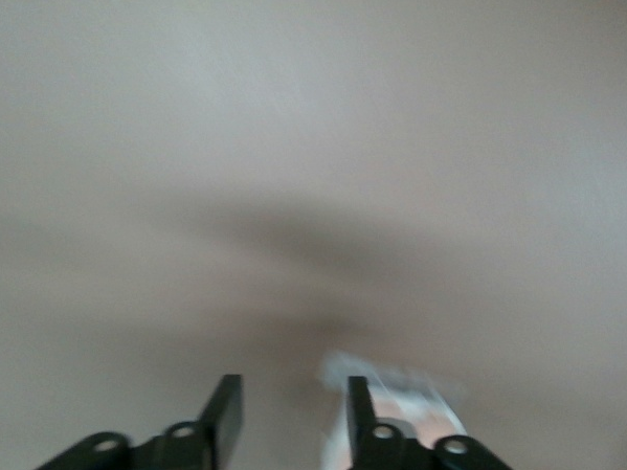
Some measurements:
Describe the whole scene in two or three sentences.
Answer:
Most of the view is a smooth, pale grey surface with soft, brownish shadows across the middle. Two black gripper fingers with round metal fasteners reach in from the bottom. Behind the right finger is a small, blurry object with whitish, shiny-looking edges and a pinkish-orange patch, too unclear to name.
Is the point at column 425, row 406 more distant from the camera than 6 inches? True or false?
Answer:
true
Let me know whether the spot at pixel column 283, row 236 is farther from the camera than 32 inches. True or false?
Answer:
false
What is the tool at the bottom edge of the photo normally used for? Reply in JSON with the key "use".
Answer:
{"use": "gripping and holding objects"}
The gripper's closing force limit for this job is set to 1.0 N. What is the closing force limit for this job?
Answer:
1.0 N
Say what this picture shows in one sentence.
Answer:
Two black gripper fingers are in front of a plain pale grey surface, with a small, blurry, whitish and pinkish-orange object behind the right one.
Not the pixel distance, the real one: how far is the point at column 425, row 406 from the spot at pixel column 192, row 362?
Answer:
8.1 inches
